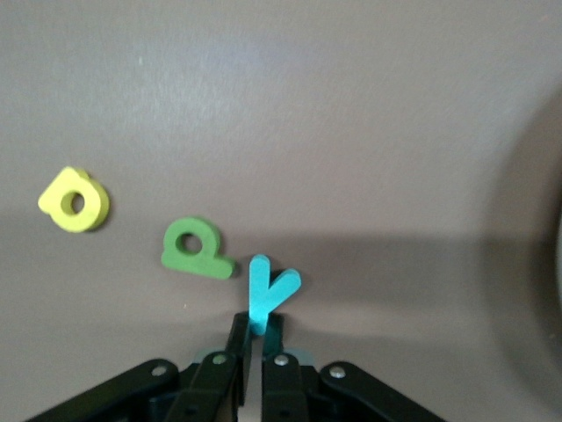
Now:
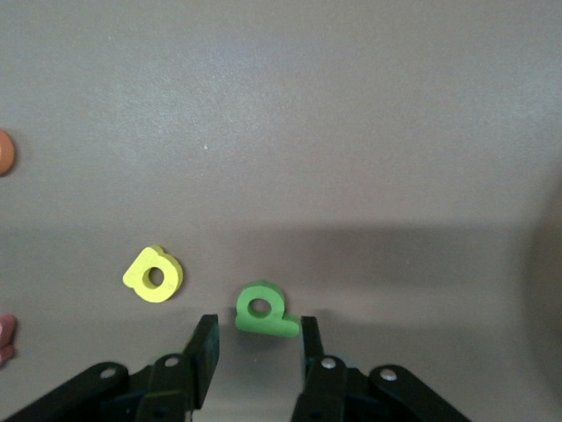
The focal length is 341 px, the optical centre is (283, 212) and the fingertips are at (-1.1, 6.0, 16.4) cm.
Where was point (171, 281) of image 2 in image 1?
[93, 209]
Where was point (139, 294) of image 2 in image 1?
[55, 220]
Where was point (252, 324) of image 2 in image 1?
[180, 262]
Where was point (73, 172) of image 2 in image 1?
out of view
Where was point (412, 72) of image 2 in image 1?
out of view
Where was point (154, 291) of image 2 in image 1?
[73, 219]
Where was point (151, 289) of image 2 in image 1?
[69, 216]
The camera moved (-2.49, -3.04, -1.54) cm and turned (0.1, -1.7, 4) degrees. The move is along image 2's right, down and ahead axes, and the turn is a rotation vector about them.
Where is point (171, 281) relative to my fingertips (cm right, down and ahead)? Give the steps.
In image 1: (93, 209)
Lens distortion: small
With the camera's turn undone = (93, 209) rotated by (-0.1, 1.7, -4) degrees = (106, 222)
Disparity in x = 106 − 171 = -65 px
Pixels from centre = 106 − 283 = -177 px
Depth = (focal length × move right − pixels from centre × move ahead) / disparity = (341 × (-2.49) − (-177) × (-1.54)) / (-65) = (-849.09 − 272.58) / (-65) = -1121.67 / (-65) = 17.3 cm
Right of the camera = (x − centre x) × depth / focal length = (171 − 283) × 17.3 / 341 = -5.7 cm
Down from the camera = (y − centre y) × depth / focal length = (281 − 212) × 17.3 / 341 = 3.5 cm
Offset = (right, down, depth) − fingertips = (-5.7, 3.5, 17.3) − (-1.1, 6.0, 16.4) = (-4.6, -2.5, 0.9) cm
Between the fingers? no
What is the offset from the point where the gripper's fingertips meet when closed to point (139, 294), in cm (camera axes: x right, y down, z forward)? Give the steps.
In image 1: (55, 220)
Lens distortion: small
With the camera's turn undone = (55, 220) rotated by (-0.1, 1.7, -4) degrees = (70, 236)
Disparity in x = 70 − 139 = -69 px
Pixels from centre = 70 − 283 = -213 px
Depth = (focal length × move right − pixels from centre × move ahead) / disparity = (341 × (-2.49) − (-213) × (-1.54)) / (-69) = (-849.09 − 328.02) / (-69) = -1177.11 / (-69) = 17.1 cm
Right of the camera = (x − centre x) × depth / focal length = (139 − 283) × 17.1 / 341 = -7.2 cm
Down from the camera = (y − centre y) × depth / focal length = (294 − 212) × 17.1 / 341 = 4.1 cm
Offset = (right, down, depth) − fingertips = (-7.2, 4.1, 17.1) − (-1.1, 6.0, 16.4) = (-6.1, -1.9, 0.7) cm
Between the fingers? no
